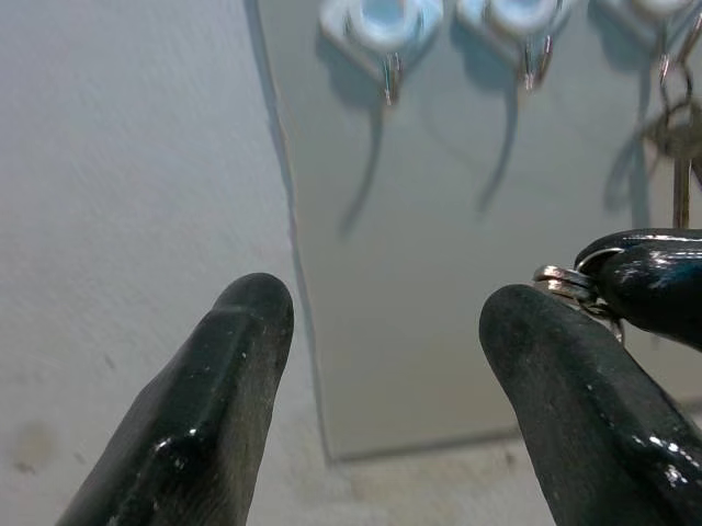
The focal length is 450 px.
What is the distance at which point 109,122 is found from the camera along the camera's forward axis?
0.691 ft

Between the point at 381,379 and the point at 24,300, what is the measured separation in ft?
0.601

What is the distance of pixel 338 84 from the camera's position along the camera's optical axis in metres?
0.208

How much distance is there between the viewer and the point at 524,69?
209 millimetres

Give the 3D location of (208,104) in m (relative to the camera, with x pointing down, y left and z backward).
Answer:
(-0.075, 0.070, -0.211)

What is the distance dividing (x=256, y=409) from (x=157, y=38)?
20.0 cm

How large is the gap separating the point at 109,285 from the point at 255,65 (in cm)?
13.0

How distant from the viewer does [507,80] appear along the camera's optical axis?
0.210 metres

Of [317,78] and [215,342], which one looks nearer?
[215,342]

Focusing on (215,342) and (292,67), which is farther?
(292,67)

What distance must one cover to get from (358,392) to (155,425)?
0.592ft

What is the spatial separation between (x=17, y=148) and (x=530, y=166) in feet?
0.810

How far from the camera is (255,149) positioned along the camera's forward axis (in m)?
0.214

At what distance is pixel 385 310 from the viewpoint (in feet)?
0.735

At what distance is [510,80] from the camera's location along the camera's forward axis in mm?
210

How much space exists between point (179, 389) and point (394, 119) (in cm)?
17.7

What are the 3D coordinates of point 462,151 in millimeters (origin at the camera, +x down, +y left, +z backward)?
(-53, -51, -214)

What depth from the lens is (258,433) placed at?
0.258ft

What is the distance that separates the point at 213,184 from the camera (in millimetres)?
216

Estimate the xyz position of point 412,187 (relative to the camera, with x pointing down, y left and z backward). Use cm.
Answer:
(-3.6, -2.7, -21.6)

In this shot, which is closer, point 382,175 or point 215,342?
point 215,342
